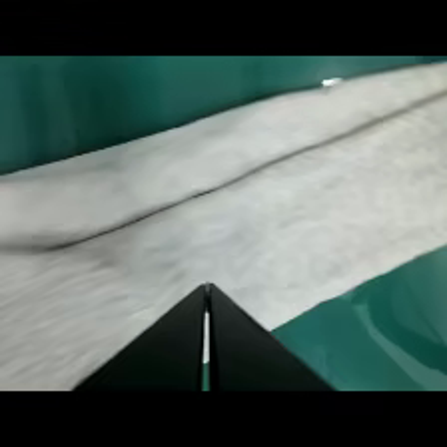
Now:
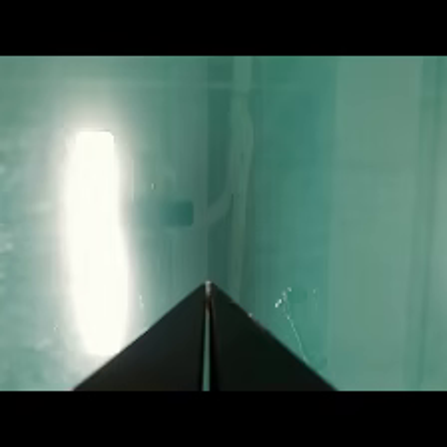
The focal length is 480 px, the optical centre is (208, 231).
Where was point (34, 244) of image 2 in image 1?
out of view
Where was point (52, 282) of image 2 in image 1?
out of view
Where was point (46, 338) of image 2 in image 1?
out of view
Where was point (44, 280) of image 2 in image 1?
out of view
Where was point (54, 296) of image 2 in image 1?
out of view
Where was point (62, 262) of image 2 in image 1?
out of view
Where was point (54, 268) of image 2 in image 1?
out of view
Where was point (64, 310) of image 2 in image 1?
out of view
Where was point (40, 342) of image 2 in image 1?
out of view
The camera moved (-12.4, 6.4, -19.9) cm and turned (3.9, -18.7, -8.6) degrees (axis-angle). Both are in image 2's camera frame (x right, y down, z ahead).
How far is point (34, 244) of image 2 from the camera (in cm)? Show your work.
Match in image 1: out of view, so can't triangulate
Depth by eye ≈ 39.8 cm
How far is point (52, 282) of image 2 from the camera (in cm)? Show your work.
Match in image 1: out of view, so can't triangulate
Depth by eye ≈ 40.1 cm
